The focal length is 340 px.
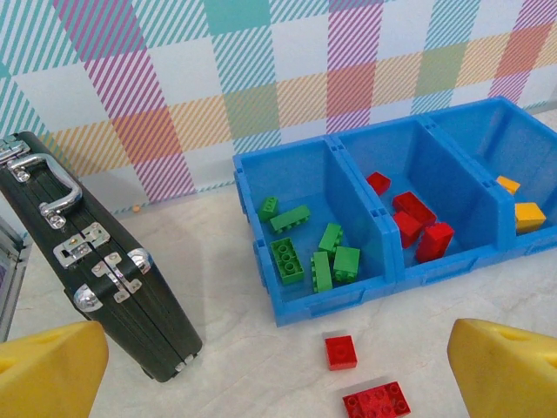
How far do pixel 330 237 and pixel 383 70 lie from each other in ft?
1.027

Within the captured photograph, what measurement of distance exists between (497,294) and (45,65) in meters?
0.666

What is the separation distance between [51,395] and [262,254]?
1.051ft

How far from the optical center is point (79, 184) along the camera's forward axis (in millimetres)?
344

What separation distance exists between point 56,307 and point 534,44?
93.4 centimetres

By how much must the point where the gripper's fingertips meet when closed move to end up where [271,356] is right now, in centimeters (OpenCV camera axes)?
(-0.4, 14.6, 32.8)

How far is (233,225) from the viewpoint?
0.569 meters

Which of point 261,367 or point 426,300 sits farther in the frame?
point 426,300

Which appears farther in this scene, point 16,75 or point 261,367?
point 16,75

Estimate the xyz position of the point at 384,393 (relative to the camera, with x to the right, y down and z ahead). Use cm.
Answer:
(11.8, 19.6, 36.3)

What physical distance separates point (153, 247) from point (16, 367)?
19.96 inches

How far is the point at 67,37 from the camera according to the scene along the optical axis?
0.427m

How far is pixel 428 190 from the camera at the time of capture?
21.60 inches

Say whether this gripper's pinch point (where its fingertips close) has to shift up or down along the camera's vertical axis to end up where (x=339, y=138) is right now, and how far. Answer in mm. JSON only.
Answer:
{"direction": "up", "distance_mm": 145}

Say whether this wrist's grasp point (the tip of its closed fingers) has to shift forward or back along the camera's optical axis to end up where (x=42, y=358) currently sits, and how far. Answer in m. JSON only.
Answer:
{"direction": "back", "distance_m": 0.023}

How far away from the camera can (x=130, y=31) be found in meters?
0.442

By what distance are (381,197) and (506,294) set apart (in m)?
0.225

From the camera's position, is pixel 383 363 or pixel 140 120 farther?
pixel 140 120

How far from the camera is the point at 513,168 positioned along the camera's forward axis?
560 millimetres

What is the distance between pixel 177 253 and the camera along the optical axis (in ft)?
1.771

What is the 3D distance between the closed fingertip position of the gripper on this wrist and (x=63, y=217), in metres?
0.284

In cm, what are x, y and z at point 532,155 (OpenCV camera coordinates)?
(40.0, -8.5, 52.3)

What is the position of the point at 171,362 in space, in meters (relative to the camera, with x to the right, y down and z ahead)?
(-0.113, 0.169, 0.375)

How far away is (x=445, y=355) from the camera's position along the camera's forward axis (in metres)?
0.403

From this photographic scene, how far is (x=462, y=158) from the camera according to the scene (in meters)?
0.467

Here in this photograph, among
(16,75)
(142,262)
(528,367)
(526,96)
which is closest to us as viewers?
(528,367)

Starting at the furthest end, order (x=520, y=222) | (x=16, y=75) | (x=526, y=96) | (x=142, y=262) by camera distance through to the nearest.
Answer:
(x=526, y=96) > (x=520, y=222) > (x=16, y=75) > (x=142, y=262)
